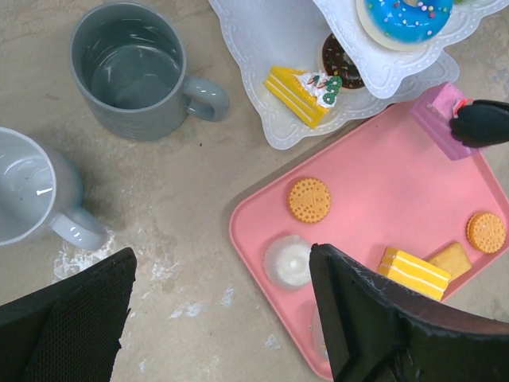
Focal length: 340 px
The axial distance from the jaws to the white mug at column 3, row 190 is 13.3 centimeters.
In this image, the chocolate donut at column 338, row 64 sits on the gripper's right.
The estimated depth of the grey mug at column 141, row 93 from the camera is 34.4 centimeters.
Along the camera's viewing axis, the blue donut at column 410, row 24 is 22.9 centimeters out.
